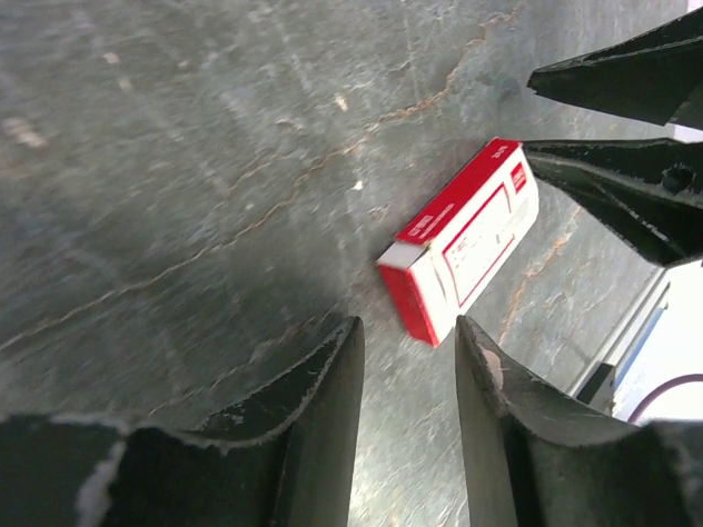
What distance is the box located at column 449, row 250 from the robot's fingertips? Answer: It's 2.9cm.
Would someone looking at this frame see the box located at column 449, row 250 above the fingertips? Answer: Yes.
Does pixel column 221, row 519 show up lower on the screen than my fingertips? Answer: Yes.
